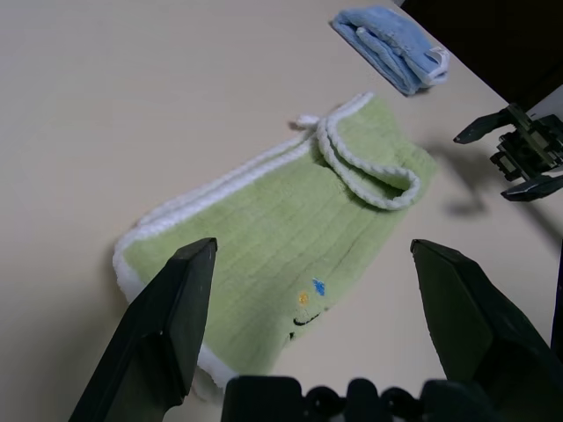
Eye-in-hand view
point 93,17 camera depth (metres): 0.295
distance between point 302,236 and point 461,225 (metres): 0.224
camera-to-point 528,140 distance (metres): 0.351
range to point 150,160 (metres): 0.243
